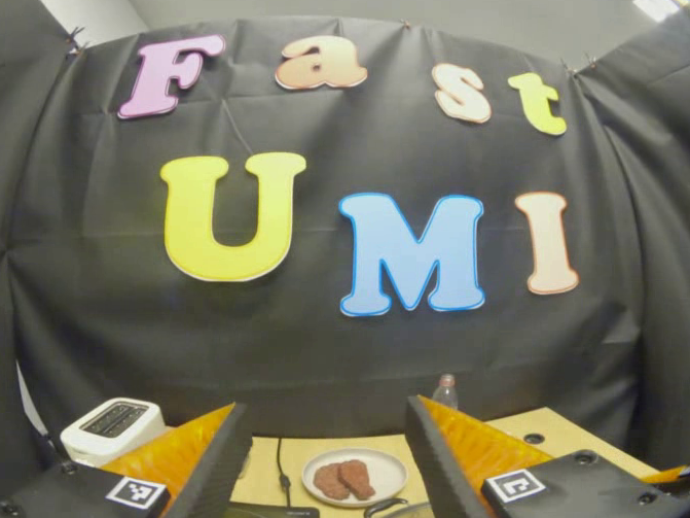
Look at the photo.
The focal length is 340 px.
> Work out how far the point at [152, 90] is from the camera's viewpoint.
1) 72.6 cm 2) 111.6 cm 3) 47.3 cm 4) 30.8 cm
1)
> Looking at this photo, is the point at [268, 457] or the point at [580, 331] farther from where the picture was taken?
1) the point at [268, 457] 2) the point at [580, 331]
2)
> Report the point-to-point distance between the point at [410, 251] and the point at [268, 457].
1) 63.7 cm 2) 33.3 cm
1)
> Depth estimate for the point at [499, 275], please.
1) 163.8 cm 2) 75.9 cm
2)
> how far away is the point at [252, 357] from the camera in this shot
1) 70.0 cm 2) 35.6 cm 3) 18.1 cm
1)
